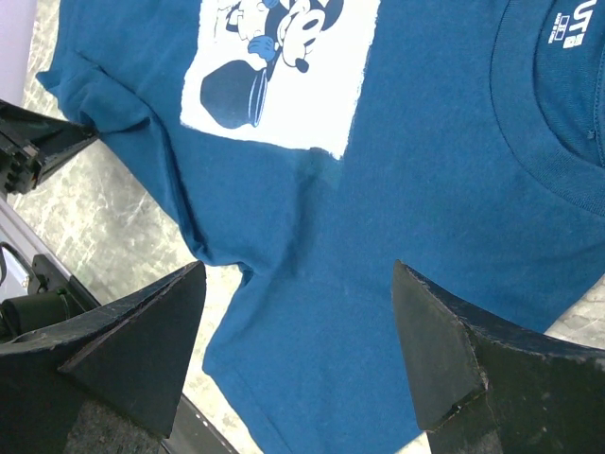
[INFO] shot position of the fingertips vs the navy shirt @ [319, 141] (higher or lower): Lower
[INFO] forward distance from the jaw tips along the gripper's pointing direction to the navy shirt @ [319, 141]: 5.7 inches
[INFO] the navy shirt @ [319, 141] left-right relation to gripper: Right
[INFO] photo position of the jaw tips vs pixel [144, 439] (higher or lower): Higher
